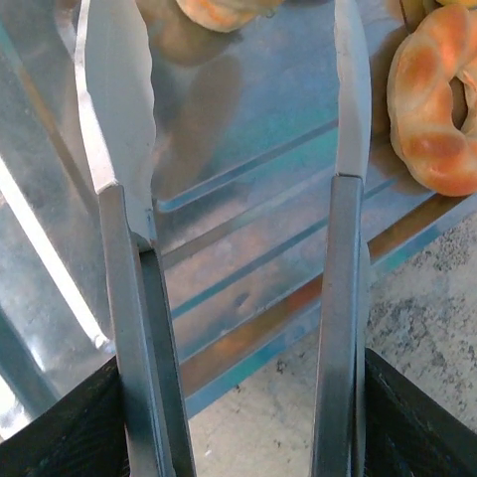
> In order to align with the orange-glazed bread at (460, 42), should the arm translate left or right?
Right, judging by the image.
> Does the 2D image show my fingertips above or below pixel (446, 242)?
In the 2D image, the fingertips are below pixel (446, 242).
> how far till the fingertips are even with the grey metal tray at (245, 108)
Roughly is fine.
Estimated 12 cm.
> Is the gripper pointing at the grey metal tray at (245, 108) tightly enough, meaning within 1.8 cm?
No.
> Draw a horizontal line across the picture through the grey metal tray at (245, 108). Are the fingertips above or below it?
In the picture, the fingertips are below the grey metal tray at (245, 108).
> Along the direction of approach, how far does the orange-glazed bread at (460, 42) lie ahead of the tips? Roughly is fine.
16 cm.
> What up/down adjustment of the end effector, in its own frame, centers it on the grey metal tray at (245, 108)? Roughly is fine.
Move the gripper 4 cm up.
